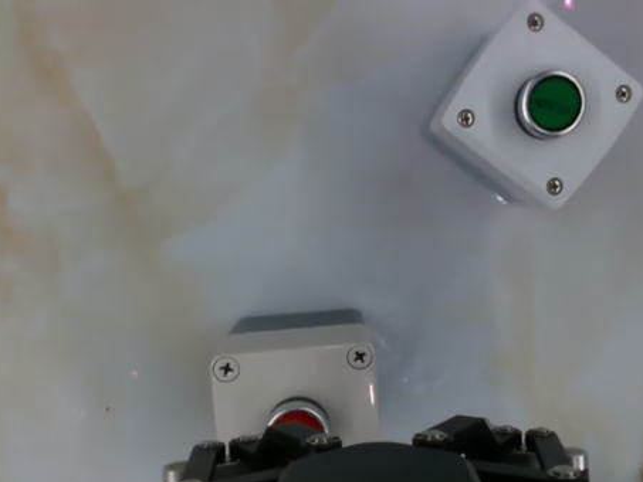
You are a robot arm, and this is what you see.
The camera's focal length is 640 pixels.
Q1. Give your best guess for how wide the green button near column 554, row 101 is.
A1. 0.9 in.

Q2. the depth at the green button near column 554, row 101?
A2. 11.2 in.

